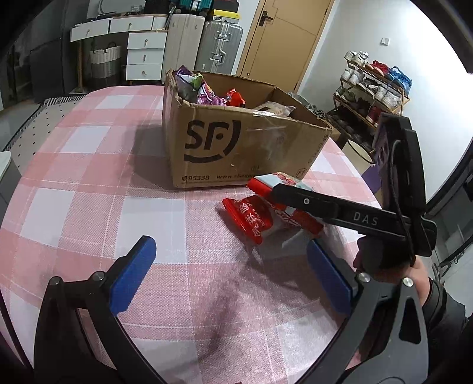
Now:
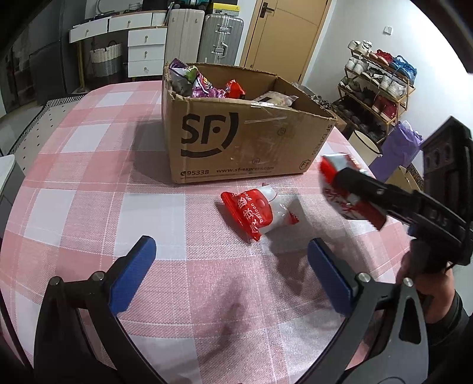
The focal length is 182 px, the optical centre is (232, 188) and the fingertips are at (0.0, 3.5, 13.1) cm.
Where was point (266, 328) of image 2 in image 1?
[264, 330]
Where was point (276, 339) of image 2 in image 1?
[274, 340]
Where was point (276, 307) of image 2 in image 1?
[274, 310]
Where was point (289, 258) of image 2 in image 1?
[287, 262]
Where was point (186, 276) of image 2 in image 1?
[187, 279]
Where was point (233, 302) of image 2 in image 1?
[233, 305]
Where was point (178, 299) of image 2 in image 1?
[179, 302]
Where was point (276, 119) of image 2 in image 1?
[276, 128]
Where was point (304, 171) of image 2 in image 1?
[300, 179]
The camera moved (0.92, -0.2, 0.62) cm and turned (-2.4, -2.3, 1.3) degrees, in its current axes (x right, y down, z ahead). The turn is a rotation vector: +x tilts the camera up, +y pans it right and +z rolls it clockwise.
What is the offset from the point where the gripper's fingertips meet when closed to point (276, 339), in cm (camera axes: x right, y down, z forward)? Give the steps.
Same point in image 1: (274, 340)
Lens distortion: too large to triangulate
Depth ~ 12.7 cm
Right of the camera ~ 4.3 cm
Down from the camera ~ 14.7 cm
From the fingertips = (right, down, depth) - fingertips = (4.3, 14.7, 12.7) - (0.0, 3.5, 13.1) = (4.3, 11.2, -0.4) cm
Is that point where the fingertips would close? no
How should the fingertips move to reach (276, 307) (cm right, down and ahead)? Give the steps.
Same point in image 1: (274, 310)
Lens distortion: too large to triangulate
Depth ~ 15.3 cm
Right of the camera ~ 4.6 cm
Down from the camera ~ 12.3 cm
From the fingertips = (right, down, depth) - fingertips = (4.6, 12.3, 15.3) - (0.0, 3.5, 13.1) = (4.6, 8.8, 2.2) cm
Is that point where the fingertips would close? no
